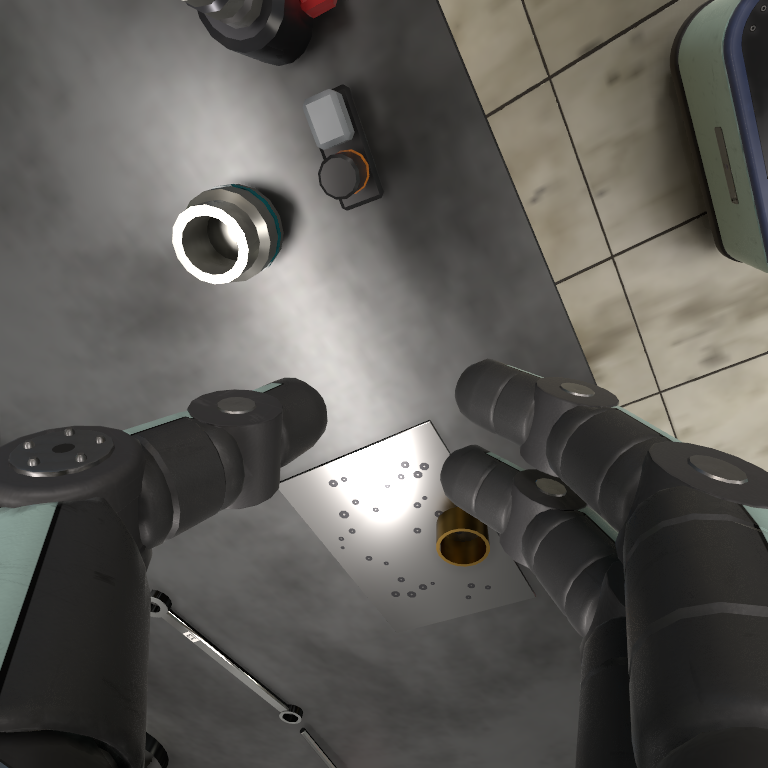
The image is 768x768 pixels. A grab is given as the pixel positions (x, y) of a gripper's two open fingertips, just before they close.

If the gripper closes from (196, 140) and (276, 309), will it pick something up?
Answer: Yes

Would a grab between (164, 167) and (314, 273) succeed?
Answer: Yes

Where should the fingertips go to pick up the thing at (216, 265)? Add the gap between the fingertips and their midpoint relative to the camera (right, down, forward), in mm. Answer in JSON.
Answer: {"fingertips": [[200, 163], [274, 291]], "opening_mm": 62, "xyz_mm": [-66, -70, 214]}

